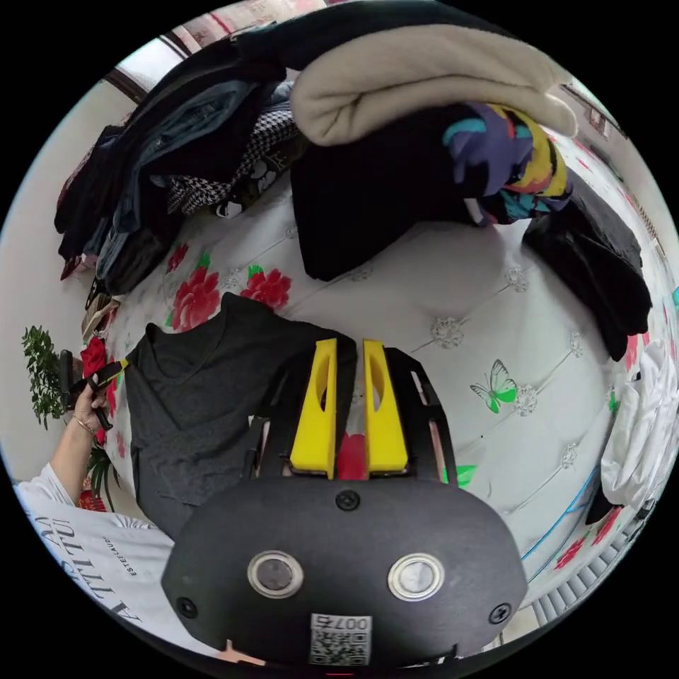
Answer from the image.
Of the surface at 488,386 and the surface at 228,197, the camera is farther from the surface at 228,197.
Of the surface at 268,217 and the surface at 418,462, the camera is farther from the surface at 268,217.
The real-world distance between the surface at 268,217 and the surface at 228,197 is approximately 0.087 m.
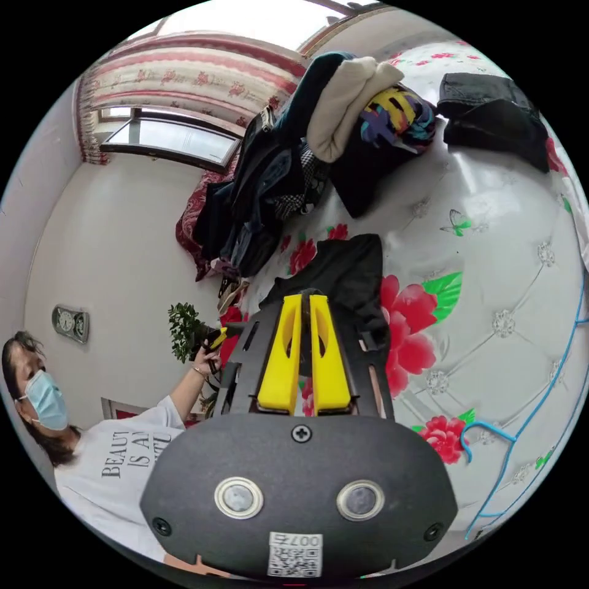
Of the surface at 380,188 and the surface at 150,270, the camera is farther from the surface at 150,270.
Of the surface at 446,343 and the surface at 391,311, the camera is farther from the surface at 391,311.
The real-world distance between the surface at 301,270 and the surface at 446,343 is approximately 0.419 m.
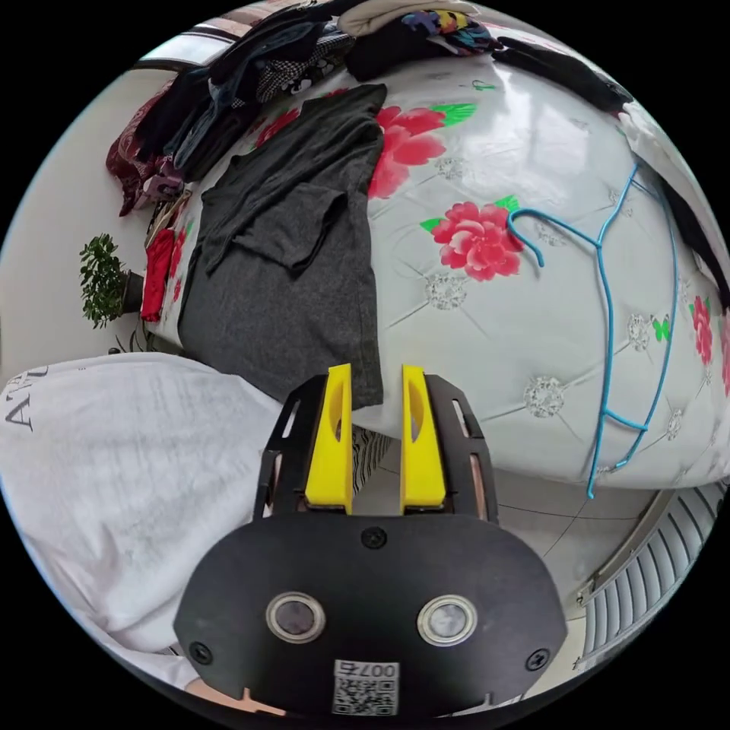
Of the surface at 296,296 and the surface at 465,200, the camera is farther from the surface at 296,296.
Of the surface at 492,402 and the surface at 284,213, the camera is farther from the surface at 284,213.
The real-world distance between the surface at 329,195 and the surface at 492,402 is approximately 0.266 m.
